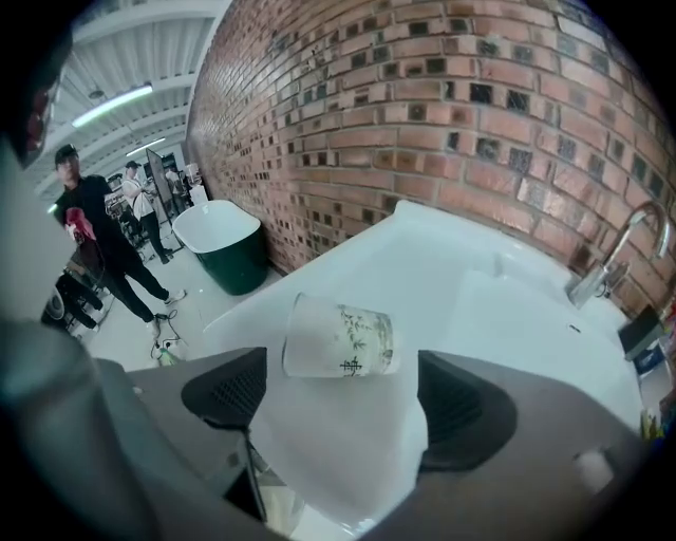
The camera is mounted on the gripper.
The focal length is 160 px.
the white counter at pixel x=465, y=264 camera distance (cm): 26.7
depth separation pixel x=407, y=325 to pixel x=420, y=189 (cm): 17.6
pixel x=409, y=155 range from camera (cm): 33.4
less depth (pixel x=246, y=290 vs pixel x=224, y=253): pixel x=224, y=253
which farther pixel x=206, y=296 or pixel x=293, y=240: pixel x=206, y=296
